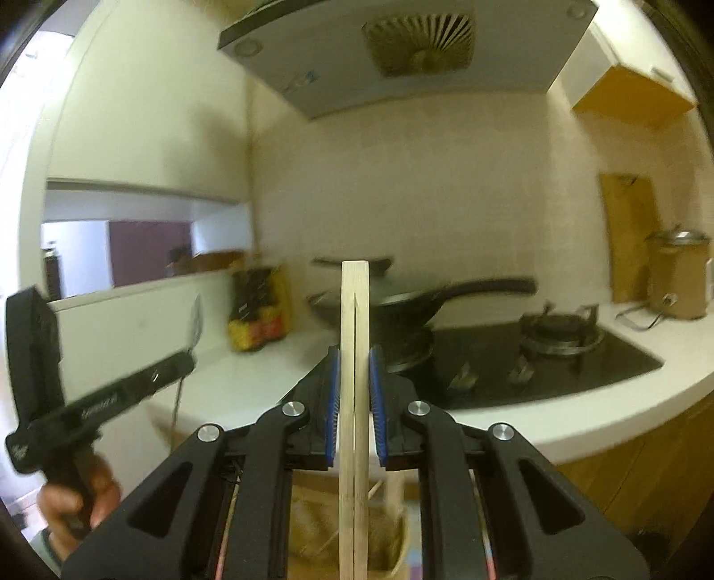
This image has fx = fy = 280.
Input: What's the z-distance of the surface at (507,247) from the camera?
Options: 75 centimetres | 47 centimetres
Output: 75 centimetres
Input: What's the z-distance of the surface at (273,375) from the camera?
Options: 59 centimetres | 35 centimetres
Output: 59 centimetres
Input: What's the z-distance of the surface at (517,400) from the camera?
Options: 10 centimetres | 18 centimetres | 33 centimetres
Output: 33 centimetres
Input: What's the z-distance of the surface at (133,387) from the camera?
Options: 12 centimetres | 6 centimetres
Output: 12 centimetres
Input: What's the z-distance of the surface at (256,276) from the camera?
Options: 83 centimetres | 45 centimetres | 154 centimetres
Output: 83 centimetres
